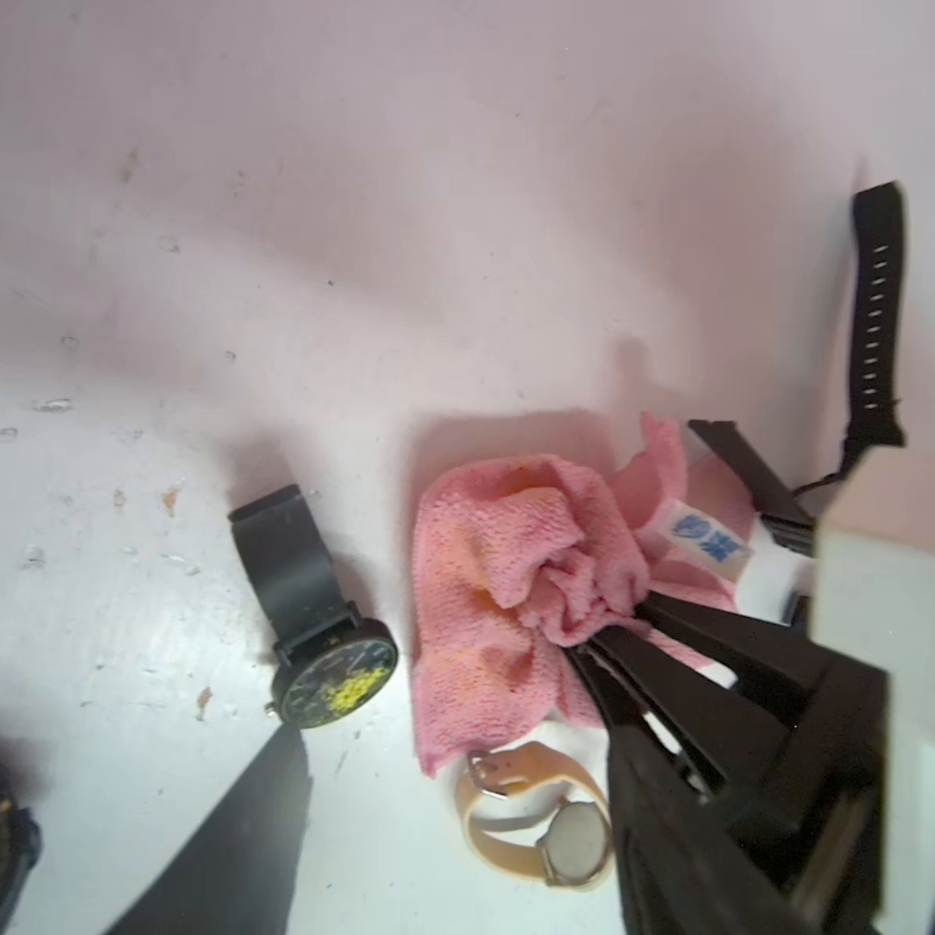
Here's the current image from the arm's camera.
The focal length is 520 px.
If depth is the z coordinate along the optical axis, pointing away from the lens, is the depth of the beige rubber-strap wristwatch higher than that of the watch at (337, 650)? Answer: yes
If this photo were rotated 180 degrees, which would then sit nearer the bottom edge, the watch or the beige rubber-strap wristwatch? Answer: the watch
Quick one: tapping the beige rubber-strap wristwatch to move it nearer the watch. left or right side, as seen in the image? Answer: right
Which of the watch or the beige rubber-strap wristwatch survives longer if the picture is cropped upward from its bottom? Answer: the watch
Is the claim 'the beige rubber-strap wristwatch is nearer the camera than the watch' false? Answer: yes
